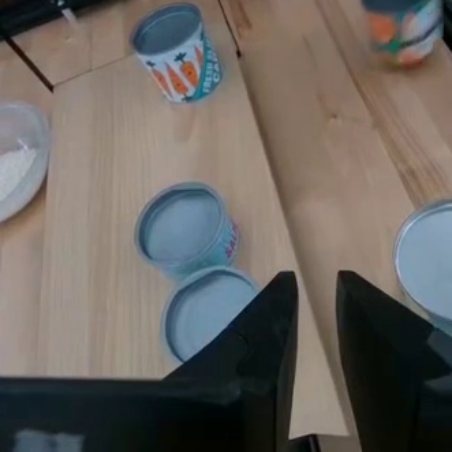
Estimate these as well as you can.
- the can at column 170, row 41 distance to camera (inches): 14
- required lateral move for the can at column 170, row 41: left
